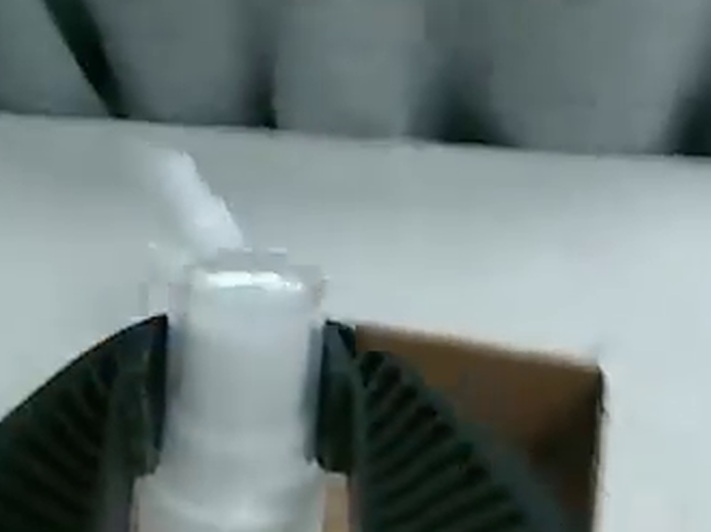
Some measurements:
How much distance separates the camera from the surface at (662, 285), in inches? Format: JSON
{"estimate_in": 18.4}
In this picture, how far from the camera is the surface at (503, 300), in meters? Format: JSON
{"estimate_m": 0.467}
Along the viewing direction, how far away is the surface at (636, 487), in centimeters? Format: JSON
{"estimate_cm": 39.0}
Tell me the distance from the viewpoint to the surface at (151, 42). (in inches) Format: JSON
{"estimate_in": 21.5}
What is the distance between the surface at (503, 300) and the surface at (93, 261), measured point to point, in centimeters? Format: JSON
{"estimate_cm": 21.8}
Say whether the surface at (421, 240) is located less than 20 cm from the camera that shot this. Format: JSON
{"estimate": false}
